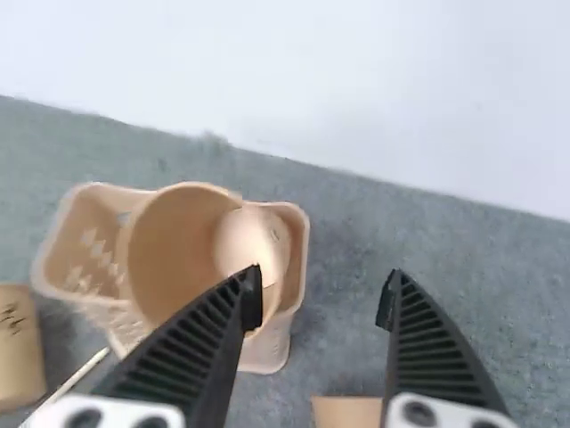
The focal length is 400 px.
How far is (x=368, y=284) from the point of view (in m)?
0.41

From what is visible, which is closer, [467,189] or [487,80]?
[487,80]

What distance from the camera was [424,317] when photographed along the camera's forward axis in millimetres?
106

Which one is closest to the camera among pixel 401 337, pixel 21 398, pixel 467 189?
pixel 401 337

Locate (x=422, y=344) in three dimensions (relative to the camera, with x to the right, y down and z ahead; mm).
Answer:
(31, 31, 97)

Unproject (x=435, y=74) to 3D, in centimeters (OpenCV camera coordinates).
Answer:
(12.0, -11.8, 34.0)

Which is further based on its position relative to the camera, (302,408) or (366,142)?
(366,142)

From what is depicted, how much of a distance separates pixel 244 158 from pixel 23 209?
26.1cm

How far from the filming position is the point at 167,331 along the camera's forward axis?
0.320ft

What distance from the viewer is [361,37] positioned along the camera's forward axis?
1.089 ft

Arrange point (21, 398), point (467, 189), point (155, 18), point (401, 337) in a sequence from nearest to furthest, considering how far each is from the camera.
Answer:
1. point (401, 337)
2. point (21, 398)
3. point (155, 18)
4. point (467, 189)

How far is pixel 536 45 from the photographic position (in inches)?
11.84

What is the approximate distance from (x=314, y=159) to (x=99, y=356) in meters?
0.30

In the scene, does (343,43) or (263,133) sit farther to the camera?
(263,133)

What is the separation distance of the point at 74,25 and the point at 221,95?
161 mm

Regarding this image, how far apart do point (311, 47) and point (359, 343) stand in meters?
0.27

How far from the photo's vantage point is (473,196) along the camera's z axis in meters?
0.45

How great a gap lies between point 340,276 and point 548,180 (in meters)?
0.23

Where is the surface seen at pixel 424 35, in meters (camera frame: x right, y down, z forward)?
(0.103, -0.141, 0.317)

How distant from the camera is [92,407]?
0.07 meters

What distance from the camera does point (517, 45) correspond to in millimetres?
304

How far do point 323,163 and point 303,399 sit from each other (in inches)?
9.94

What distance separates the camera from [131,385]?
3.19 inches
